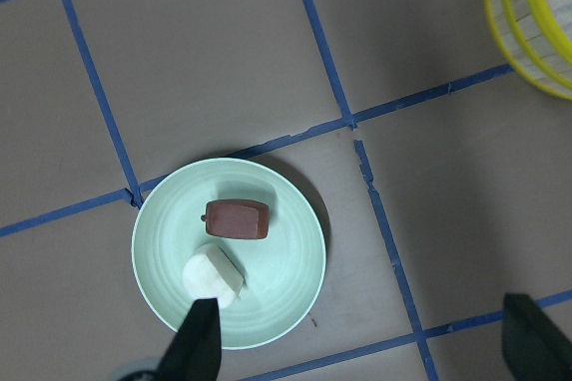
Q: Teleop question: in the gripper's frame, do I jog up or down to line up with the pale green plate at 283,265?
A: Down.
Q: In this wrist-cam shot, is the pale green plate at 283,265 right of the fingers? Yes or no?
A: No.
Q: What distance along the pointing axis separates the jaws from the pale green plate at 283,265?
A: 0.311 meters.
